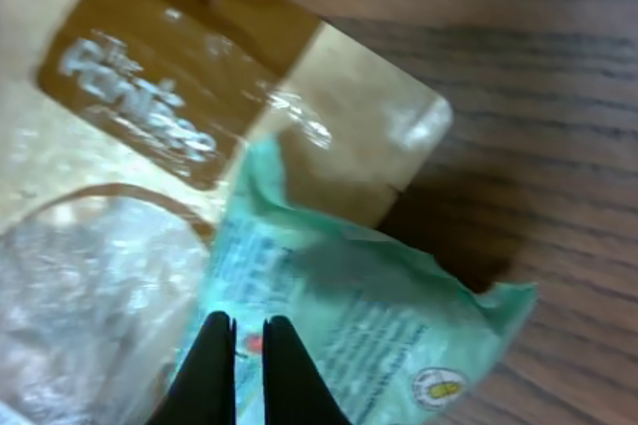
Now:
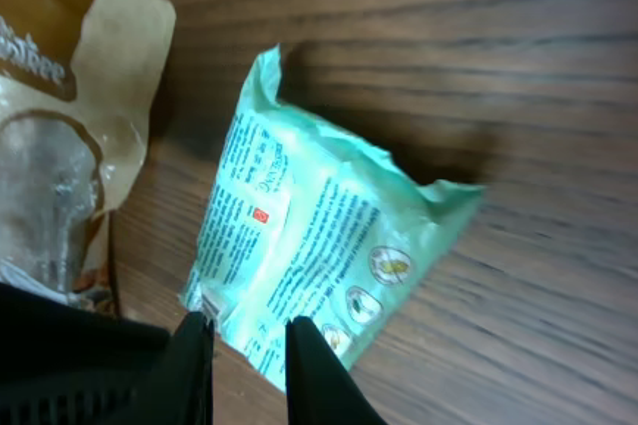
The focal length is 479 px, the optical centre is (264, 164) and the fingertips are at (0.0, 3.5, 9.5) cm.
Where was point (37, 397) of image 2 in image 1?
out of view
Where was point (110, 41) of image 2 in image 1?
[321, 124]
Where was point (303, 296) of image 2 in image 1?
out of view
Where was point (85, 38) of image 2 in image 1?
[276, 109]
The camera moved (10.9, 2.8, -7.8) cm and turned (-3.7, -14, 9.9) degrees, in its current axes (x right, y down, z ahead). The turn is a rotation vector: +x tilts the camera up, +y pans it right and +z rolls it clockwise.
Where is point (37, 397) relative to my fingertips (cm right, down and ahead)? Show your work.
In image 1: out of view, so can't triangulate
Estimated depth ≈ 12.7 cm
Right of the camera = (x − centre x) × depth ÷ focal length = (37 − 264) × 12.7 ÷ 479 = -6.0 cm
Down from the camera = (y − centre y) × depth ÷ focal length = (397 − 164) × 12.7 ÷ 479 = 6.2 cm
Offset = (right, down, depth) − fingertips = (-6.0, 6.2, 12.7) − (0.0, 3.5, 9.5) = (-6.0, 2.7, 3.2) cm
Would closing now pinch that exact spot? no
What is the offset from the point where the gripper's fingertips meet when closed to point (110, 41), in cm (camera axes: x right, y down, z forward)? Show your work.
In image 1: (321, 124)
Lens distortion: small
Corrected for the turn = (321, 124) rotated by (3.7, 14, -9.9) degrees = (435, 69)
Parallax in x = 435 − 110 = 325 px
Pixels from centre = 435 − 264 = 171 px
Depth = (focal length × move right − pixels from centre × move ahead) ÷ parallax = (479 × 10.9 − 171 × (-7.8)) ÷ 325 = (5221.1 − (-1333.8)) ÷ 325 = 6554.9 ÷ 325 = 20.2 cm
Right of the camera = (x − centre x) × depth ÷ focal length = (110 − 264) × 20.2 ÷ 479 = -6.5 cm
Down from the camera = (y − centre y) × depth ÷ focal length = (41 − 164) × 20.2 ÷ 479 = -5.2 cm
Offset = (right, down, depth) − fingertips = (-6.5, -5.2, 20.2) − (0.0, 3.5, 9.5) = (-6.5, -8.7, 10.7) cm
Would closing now pinch that exact spot? no
